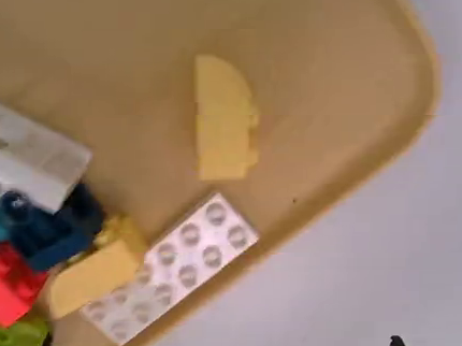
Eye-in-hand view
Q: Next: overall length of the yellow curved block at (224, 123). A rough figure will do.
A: About 0.05 m.
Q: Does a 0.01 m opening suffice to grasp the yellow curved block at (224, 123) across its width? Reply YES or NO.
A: NO
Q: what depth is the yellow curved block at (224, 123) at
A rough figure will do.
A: 0.17 m from the camera.
